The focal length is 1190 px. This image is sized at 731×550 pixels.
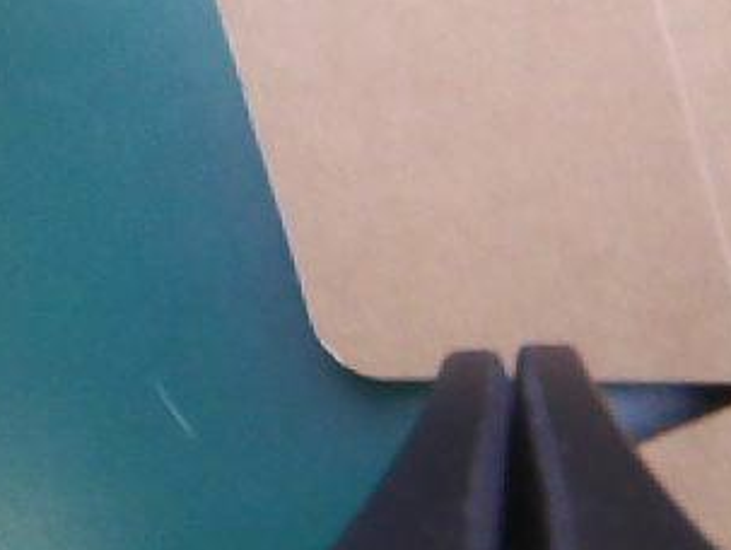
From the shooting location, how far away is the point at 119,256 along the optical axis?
34.5 centimetres

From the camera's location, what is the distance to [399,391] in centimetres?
33.8

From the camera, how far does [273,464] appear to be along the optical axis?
0.335 m

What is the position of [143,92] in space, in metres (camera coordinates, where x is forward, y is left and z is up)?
(0.352, 0.064, 0.053)

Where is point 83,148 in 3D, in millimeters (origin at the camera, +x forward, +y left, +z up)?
(351, 80, 37)

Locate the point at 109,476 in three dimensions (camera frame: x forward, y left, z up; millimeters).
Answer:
(337, 67, -52)

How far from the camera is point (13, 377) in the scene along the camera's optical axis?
13.48 inches

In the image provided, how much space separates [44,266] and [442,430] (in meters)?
0.264

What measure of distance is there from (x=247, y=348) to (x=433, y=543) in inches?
10.15

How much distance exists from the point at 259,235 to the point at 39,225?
61mm

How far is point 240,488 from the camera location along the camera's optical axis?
335mm

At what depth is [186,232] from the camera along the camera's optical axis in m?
0.345

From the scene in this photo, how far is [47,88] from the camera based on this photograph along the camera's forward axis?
0.355 metres

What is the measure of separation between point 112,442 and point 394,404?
2.97 inches

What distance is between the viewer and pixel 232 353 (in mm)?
339

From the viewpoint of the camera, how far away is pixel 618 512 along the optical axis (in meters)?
0.087
